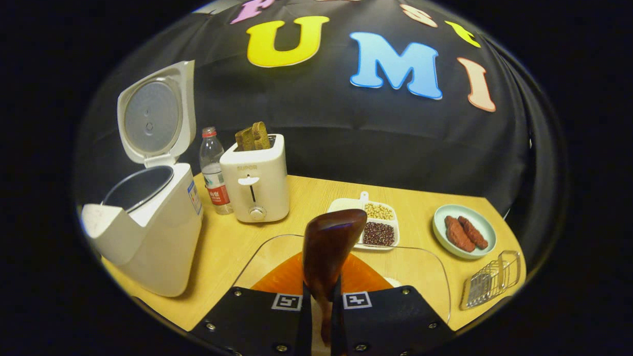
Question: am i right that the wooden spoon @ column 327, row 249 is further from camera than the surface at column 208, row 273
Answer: no

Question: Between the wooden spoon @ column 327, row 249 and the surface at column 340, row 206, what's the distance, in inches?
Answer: 12.5 inches

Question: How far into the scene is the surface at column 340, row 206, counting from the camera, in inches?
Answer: 14.9 inches

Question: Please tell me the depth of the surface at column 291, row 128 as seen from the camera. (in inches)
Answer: 21.8 inches

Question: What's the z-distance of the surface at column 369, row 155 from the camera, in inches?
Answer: 21.8 inches

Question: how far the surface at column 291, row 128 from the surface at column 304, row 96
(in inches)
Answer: 5.3 inches

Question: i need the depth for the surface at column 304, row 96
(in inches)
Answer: 19.6 inches

